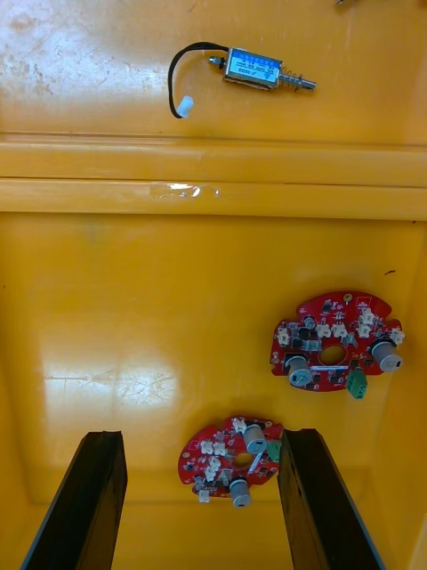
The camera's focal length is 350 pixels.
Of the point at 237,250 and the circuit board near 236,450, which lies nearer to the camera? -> point at 237,250
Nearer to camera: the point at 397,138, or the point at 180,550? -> point at 397,138
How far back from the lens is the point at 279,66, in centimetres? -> 18.5
